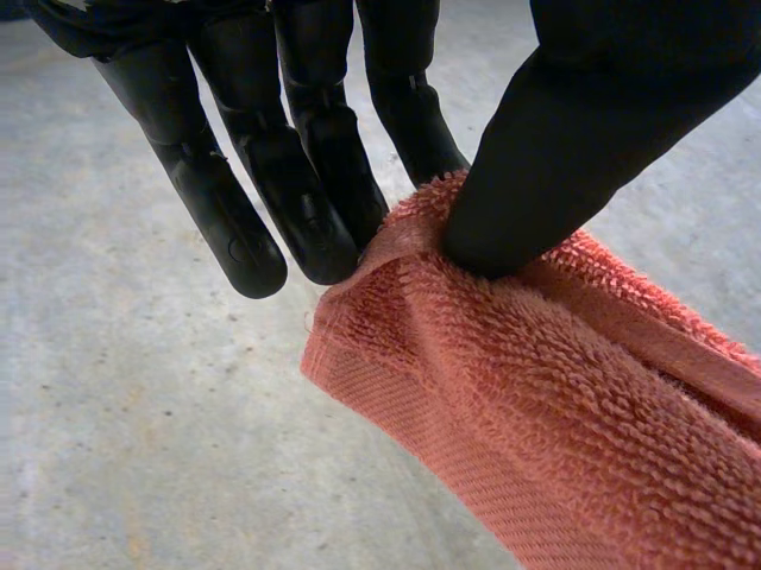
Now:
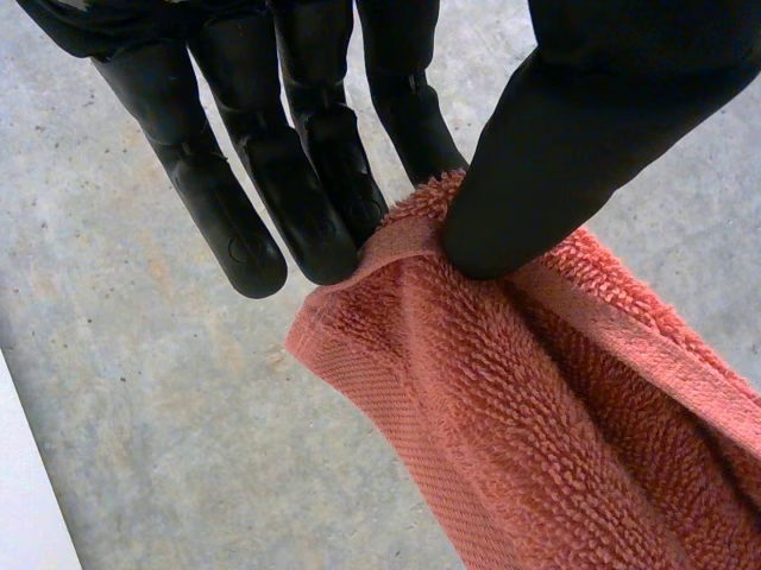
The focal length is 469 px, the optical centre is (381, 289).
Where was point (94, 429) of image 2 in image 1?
out of view
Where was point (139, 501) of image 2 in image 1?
out of view
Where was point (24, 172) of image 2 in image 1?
[18, 435]
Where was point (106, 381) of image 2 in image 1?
out of view
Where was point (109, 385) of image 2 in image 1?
out of view
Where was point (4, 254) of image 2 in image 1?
out of view
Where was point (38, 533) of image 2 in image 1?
out of view
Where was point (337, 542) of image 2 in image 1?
out of view
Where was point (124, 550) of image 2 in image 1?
out of view
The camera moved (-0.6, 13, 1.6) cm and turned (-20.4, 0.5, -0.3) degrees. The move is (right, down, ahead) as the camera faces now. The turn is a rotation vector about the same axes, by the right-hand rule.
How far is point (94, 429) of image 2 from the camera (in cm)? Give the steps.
Match in image 1: out of view, so can't triangulate
Depth by eye ≈ 61.2 cm
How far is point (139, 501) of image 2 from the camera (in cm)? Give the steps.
Match in image 1: out of view, so can't triangulate
Depth by eye ≈ 60.3 cm
